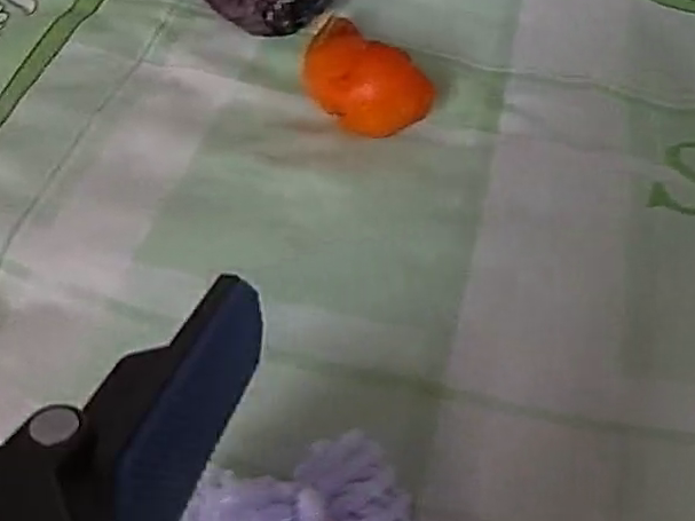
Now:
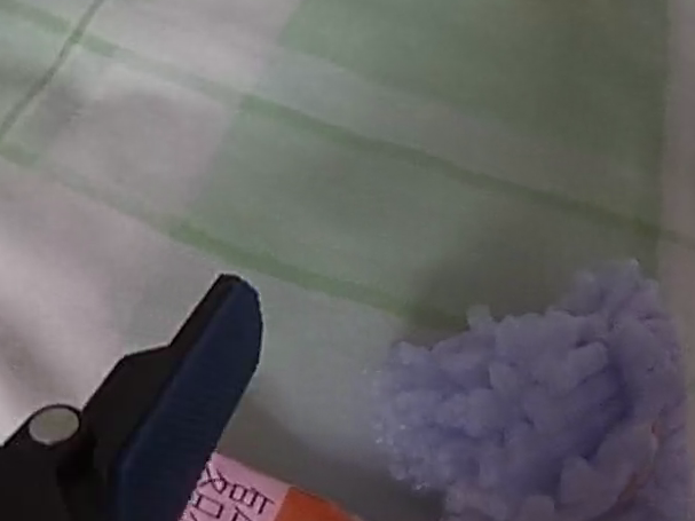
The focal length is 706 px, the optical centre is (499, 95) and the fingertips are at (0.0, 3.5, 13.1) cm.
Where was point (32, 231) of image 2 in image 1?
out of view
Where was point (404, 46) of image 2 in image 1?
[236, 247]
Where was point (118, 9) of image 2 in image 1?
[26, 238]
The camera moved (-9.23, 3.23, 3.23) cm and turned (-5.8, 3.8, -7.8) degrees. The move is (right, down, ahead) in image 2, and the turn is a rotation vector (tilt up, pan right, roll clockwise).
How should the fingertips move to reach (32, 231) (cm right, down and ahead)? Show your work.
In image 1: out of view, so can't triangulate
Depth by eye ≈ 13.8 cm
Right of the camera ≈ -11.0 cm
Down from the camera ≈ 3.2 cm
Offset = (right, down, depth) − fingertips = (-11.0, 3.2, 13.8) − (0.0, 3.5, 13.1) = (-11.0, -0.3, 0.7) cm
Between the fingers? no
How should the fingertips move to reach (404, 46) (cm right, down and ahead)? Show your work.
In image 1: (236, 247)
Lens distortion: too large to triangulate
Depth by eye ≈ 21.4 cm
Right of the camera = (x − centre x) × depth / focal length = (404 − 499) × 21.4 / 706 = -2.9 cm
Down from the camera = (y − centre y) × depth / focal length = (46 − 95) × 21.4 / 706 = -1.5 cm
Offset = (right, down, depth) − fingertips = (-2.9, -1.5, 21.4) − (0.0, 3.5, 13.1) = (-2.9, -5.0, 8.3) cm
Between the fingers? no
